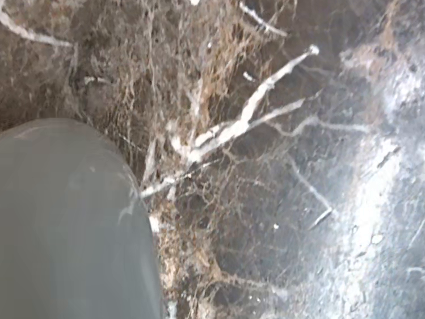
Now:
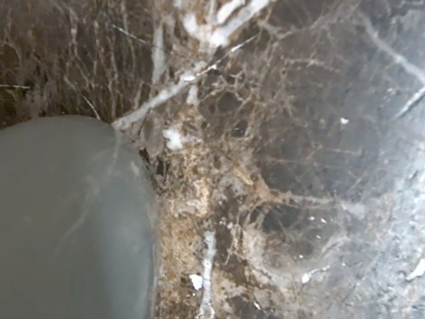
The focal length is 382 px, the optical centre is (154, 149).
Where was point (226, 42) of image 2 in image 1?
[199, 160]
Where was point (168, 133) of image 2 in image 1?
[150, 219]
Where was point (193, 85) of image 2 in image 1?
[173, 186]
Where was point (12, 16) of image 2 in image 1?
[40, 114]
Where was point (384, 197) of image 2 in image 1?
[301, 285]
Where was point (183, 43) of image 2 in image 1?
[169, 155]
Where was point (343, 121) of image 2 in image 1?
[275, 226]
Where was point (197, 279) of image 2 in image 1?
out of view
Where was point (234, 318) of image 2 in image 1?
out of view
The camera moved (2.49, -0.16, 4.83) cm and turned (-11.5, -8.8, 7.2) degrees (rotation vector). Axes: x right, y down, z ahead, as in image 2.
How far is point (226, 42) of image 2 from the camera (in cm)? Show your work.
In image 1: (199, 160)
Lens distortion: small, but non-square pixels can throw off triangulation
Depth ≈ 14.1 cm
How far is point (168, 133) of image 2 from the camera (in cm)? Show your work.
In image 1: (150, 219)
Lens distortion: small, but non-square pixels can throw off triangulation
Depth ≈ 15.5 cm
